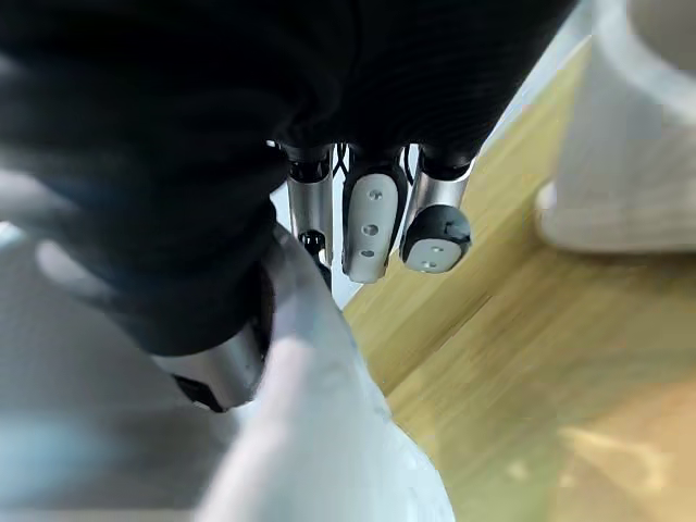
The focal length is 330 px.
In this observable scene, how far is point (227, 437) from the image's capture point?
78 millimetres

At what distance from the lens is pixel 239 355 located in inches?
2.92

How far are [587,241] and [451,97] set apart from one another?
16.7 cm

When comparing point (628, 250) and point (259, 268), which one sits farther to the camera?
point (628, 250)

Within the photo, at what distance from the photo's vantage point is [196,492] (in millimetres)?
70

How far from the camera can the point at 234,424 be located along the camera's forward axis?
0.256ft

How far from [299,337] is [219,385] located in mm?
26

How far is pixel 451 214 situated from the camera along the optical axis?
0.340 ft

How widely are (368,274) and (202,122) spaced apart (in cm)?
8.6

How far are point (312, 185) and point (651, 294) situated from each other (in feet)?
0.515

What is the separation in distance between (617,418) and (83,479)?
0.534 feet

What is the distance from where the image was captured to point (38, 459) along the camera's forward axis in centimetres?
6.8

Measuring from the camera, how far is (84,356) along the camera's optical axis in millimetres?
77

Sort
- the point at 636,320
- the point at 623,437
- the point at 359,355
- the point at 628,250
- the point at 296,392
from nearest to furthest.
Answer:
the point at 296,392 → the point at 359,355 → the point at 623,437 → the point at 636,320 → the point at 628,250

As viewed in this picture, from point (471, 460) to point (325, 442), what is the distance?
0.395 feet

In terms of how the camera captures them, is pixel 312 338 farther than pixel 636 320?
No

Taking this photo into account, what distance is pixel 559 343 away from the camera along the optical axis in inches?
6.20

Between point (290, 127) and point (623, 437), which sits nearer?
point (290, 127)

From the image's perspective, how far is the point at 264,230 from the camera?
0.208 ft

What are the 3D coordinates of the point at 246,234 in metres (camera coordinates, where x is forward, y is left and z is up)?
(0.060, 0.017, 0.007)

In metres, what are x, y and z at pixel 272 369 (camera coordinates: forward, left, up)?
(0.062, 0.013, -0.018)

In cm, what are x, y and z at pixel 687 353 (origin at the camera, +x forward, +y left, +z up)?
(11.7, -12.8, -2.9)

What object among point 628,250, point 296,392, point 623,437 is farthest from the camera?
point 628,250
